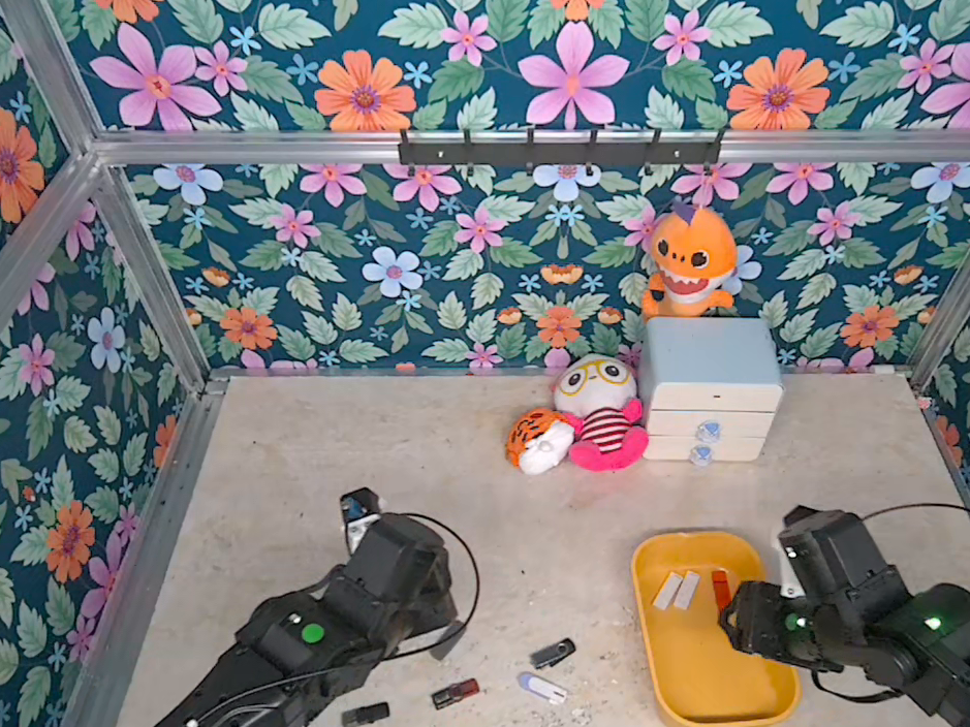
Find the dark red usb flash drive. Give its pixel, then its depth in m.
(451, 694), 0.891 m
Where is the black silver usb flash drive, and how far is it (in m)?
(553, 653), 0.923 m
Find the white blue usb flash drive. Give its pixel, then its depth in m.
(535, 685), 0.897 m
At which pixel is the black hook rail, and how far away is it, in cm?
(530, 153), 93.3 cm
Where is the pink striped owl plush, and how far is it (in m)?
(596, 394), 1.105 m
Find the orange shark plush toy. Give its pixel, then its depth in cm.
(692, 258), 98.3 cm
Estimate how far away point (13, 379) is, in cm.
85.3
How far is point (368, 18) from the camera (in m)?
0.847
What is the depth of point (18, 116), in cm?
84.6
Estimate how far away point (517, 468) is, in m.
1.091
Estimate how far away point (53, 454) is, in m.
0.917
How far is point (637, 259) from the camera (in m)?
1.111
